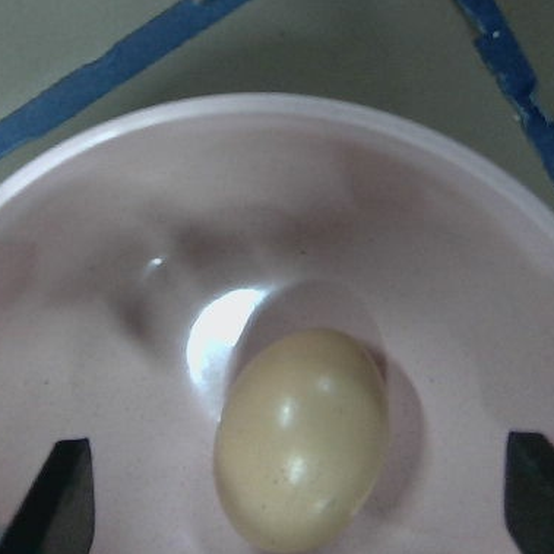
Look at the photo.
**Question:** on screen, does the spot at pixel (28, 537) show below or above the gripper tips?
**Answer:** The spot at pixel (28, 537) appears below the gripper tips in the shot.

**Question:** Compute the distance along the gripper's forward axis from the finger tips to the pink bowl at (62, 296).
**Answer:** It's 15 millimetres.

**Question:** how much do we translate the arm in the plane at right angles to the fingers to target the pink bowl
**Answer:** Just 58 millimetres to the left and 35 millimetres up.

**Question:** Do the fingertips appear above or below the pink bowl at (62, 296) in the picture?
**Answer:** In the picture, the fingertips are below the pink bowl at (62, 296).

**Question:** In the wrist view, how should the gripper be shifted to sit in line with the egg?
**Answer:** Shift 2 millimetres to the right and 6 millimetres up.

